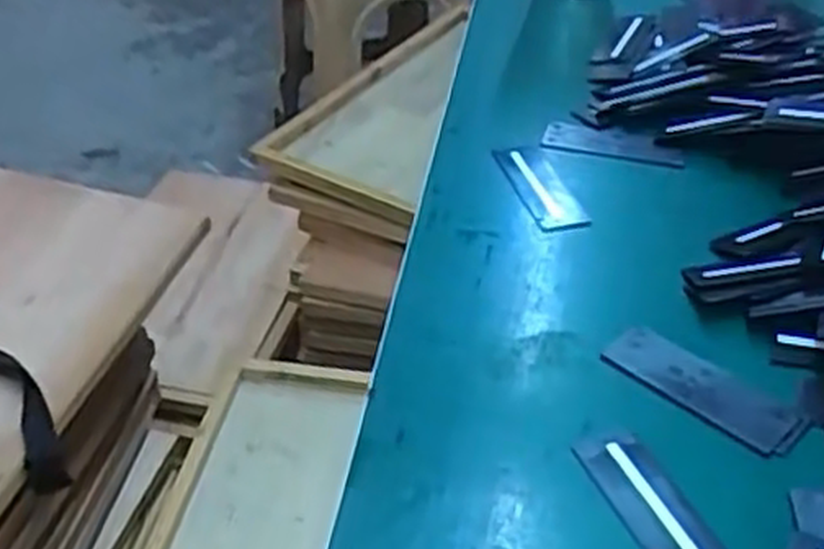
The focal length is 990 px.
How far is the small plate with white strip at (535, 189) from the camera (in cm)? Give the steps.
Endpoints: (511, 147), (569, 229)
Physical size ≈ 6.0 cm
Size in pixels = √((569 - 511)² + (229 - 147)²) = 100 px
Depth = focal length · physical size / size in pixels = 990 · 6.0 / 100 = 59.4 cm
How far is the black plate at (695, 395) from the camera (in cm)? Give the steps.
Endpoints: (618, 335), (795, 441)
Physical size ≈ 9.6 cm
Size in pixels = √((795 - 618)² + (441 - 335)²) = 206 px
Depth = focal length · physical size / size in pixels = 990 · 9.6 / 206 = 46.1 cm
